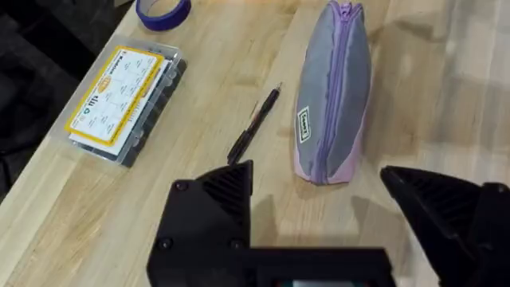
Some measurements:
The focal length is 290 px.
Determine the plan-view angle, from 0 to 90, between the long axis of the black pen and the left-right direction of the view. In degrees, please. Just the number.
59
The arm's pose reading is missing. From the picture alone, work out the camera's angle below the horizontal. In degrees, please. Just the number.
66
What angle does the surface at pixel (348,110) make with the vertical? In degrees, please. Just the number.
19
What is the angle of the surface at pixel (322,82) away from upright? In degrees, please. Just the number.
53
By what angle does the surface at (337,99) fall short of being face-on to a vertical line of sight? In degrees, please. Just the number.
7
